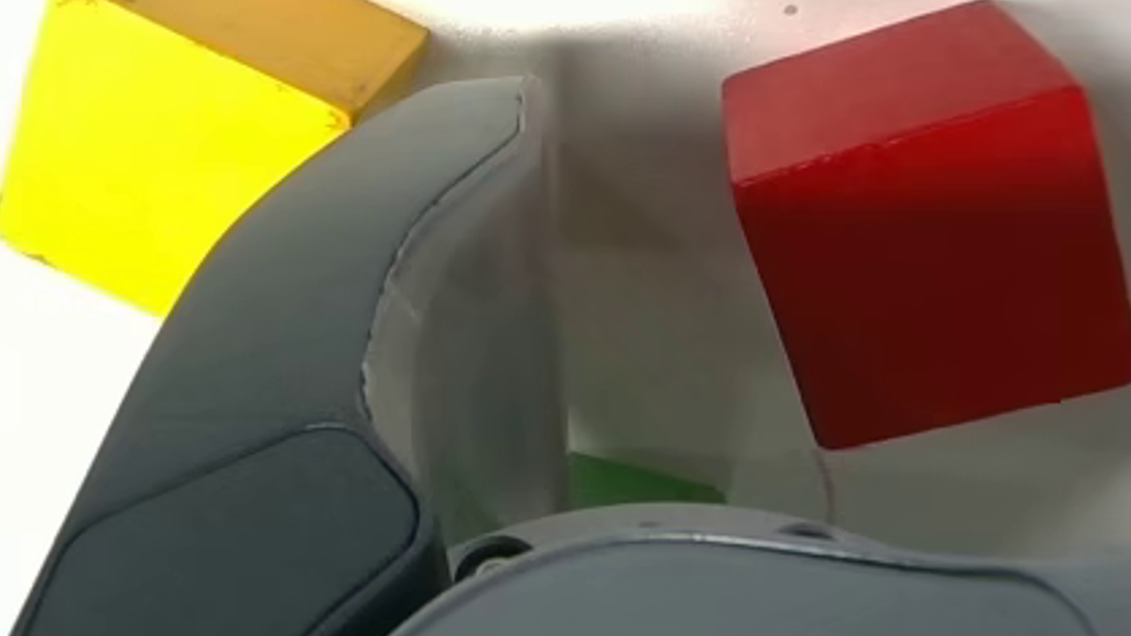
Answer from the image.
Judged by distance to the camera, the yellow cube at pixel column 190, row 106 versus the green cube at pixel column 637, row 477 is closer.
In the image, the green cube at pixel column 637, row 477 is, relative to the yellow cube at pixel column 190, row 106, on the right.
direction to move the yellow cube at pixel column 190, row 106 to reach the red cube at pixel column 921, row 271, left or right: right
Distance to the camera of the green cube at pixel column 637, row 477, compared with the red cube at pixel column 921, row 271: farther.
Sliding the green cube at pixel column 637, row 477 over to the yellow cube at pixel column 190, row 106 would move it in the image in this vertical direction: up.
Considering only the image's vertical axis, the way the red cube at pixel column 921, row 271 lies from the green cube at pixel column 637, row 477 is up.
